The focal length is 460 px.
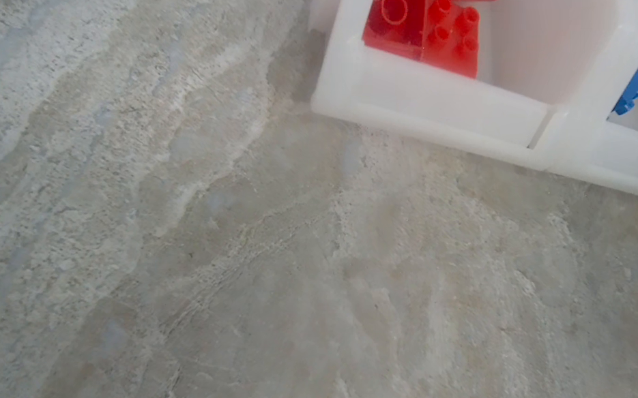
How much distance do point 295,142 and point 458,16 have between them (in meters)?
0.107

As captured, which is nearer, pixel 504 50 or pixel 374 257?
pixel 374 257

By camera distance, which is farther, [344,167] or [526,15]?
[526,15]

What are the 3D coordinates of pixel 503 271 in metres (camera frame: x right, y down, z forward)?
(0.094, 0.035, 0.229)

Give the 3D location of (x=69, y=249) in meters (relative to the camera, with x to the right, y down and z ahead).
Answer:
(-0.091, 0.017, 0.174)

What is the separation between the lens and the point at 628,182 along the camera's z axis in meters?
0.228

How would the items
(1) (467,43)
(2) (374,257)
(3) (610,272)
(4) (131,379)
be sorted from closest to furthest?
(4) (131,379), (2) (374,257), (1) (467,43), (3) (610,272)

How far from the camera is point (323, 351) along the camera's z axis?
0.191 meters

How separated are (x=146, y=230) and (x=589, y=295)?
0.226m

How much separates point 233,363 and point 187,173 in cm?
7.4

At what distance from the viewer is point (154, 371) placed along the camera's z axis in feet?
0.561

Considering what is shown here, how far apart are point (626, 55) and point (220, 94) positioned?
0.174m

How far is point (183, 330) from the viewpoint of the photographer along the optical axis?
17.8 centimetres

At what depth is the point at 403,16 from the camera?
0.211 m

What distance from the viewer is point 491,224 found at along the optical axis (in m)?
0.234

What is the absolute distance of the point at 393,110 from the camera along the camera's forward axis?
7.52 inches

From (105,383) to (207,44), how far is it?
0.447ft

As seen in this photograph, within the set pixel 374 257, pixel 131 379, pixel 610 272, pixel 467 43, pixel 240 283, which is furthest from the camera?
pixel 610 272

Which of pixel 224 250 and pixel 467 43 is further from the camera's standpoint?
pixel 467 43

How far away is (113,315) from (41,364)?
0.026 m

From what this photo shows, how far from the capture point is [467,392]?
0.675 feet

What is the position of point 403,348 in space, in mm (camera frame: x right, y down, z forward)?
(38, 63, 202)

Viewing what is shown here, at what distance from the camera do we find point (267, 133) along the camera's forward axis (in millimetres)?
209
